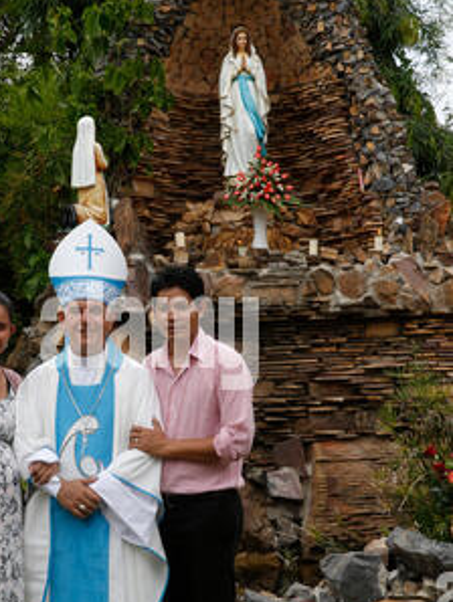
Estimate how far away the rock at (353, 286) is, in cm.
870.3
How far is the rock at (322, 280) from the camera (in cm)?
872.7
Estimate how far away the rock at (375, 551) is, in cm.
690.6
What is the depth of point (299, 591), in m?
6.629
